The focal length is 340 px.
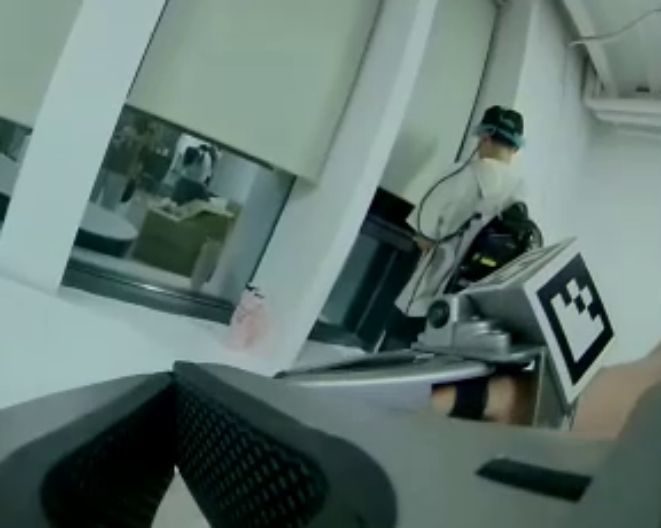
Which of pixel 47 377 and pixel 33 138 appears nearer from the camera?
pixel 33 138

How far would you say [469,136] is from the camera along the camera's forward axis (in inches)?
72.95

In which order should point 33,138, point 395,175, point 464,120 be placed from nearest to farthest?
point 33,138 < point 395,175 < point 464,120

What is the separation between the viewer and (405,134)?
1.592 meters

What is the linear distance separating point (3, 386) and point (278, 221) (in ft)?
3.815

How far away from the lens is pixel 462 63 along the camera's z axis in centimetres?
168.7

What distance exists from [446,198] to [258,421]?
4.551ft

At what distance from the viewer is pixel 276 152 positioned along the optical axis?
46.36 inches

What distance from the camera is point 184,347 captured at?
112.9 cm

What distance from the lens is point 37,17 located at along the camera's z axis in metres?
0.545

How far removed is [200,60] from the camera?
898mm

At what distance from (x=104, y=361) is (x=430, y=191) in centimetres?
128.7

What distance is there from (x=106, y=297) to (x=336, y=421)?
51.26 inches

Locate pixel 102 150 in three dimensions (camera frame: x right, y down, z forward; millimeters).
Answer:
(-561, -281, 708)

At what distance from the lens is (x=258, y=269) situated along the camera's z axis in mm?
1476

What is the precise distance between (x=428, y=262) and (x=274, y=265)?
581 mm

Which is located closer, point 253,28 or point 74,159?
point 74,159

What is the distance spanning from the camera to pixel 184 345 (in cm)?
114.4

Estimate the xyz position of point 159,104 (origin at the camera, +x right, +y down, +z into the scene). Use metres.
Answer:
(-0.485, -0.478, 0.872)

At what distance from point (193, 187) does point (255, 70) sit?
81.2cm

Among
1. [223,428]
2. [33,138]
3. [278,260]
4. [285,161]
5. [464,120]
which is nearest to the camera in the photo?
[223,428]

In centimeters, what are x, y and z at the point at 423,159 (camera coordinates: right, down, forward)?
(46.6, -48.4, 172.6)

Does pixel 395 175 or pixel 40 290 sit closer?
pixel 40 290
